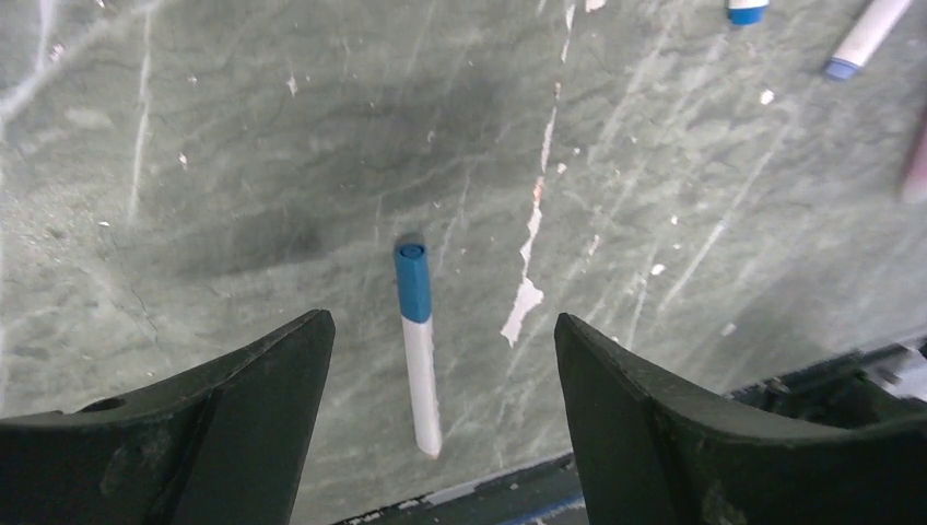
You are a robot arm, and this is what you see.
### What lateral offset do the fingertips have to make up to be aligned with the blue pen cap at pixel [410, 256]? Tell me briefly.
Approximately 14 mm to the left.

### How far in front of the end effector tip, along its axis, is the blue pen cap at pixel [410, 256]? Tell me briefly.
Looks like 33 mm.

